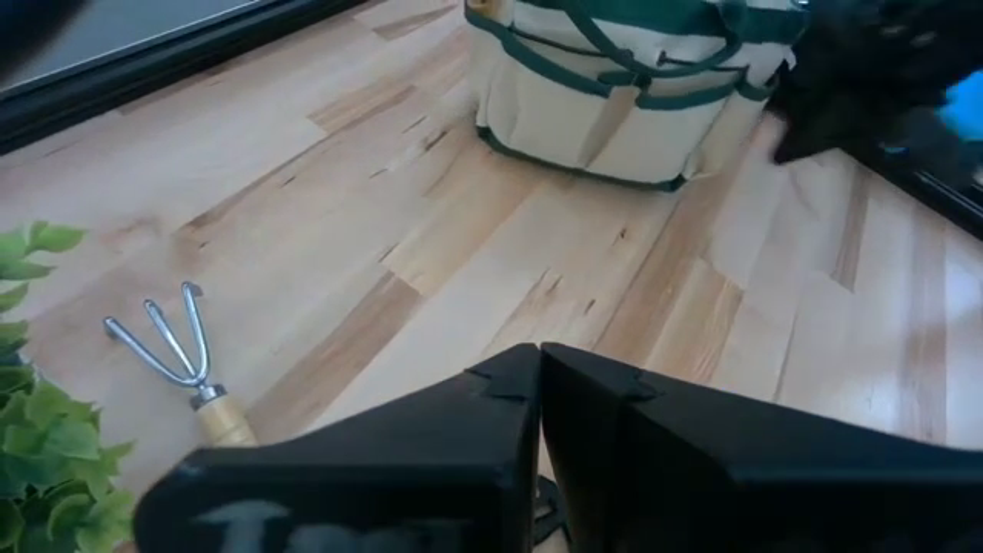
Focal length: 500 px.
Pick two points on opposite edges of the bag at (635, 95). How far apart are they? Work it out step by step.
Real size ≈ 20.4 cm
Endpoints: (476, 95), (768, 95)
Size in the image = 768 - 476 = 292 px
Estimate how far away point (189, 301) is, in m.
0.249
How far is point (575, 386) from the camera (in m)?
0.082
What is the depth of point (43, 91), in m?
0.278
